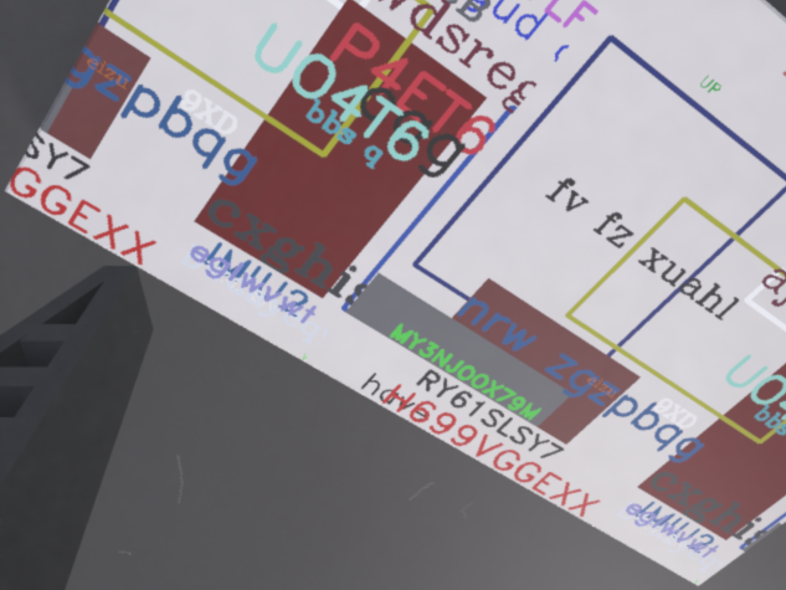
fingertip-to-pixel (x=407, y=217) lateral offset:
2.2 cm to the left.
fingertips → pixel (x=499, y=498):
21.2 cm.
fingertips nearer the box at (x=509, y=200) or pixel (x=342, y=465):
The box.
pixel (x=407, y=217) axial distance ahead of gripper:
9.4 cm.
